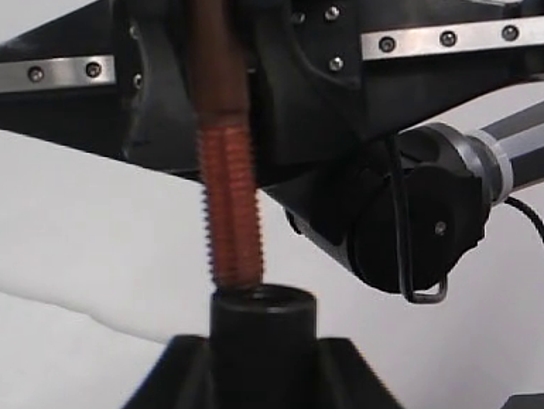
the spot at column 539, row 34 depth (inches)	6.6
the sleeve at column 262, row 363 camera distance (inches)	4.1
distant one of the spot at column 126, row 334, the spot at column 180, row 77	spot at column 126, row 334
camera-to-spot at column 363, row 3 distance (inches)	6.5
the spot at column 4, row 142 compared to the spot at column 65, row 51, nearer	spot at column 65, row 51
the sleeve at column 262, row 363 to the spot at column 363, row 3 dist (inches)	3.8
the spot at column 129, row 143 range from camera (inches)	6.2
